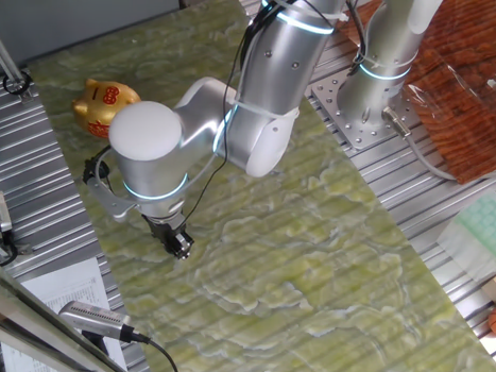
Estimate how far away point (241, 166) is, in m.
0.722
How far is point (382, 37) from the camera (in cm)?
99.5
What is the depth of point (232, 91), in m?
0.731
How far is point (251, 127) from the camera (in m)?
0.687
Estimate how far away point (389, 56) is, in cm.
102.6
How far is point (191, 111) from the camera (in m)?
0.685
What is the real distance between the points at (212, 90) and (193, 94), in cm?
3.0
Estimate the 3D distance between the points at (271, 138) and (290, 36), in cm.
14.4
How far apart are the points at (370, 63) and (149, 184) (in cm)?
60.0
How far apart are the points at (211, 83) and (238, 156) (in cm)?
12.0
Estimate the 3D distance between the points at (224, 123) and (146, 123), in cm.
12.5
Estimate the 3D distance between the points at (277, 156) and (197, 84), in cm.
15.9
